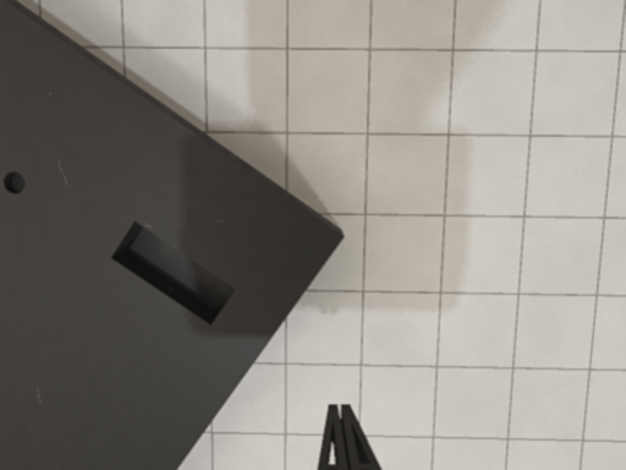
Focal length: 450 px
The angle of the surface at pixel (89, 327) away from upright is 90°.
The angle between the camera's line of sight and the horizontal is 83°.
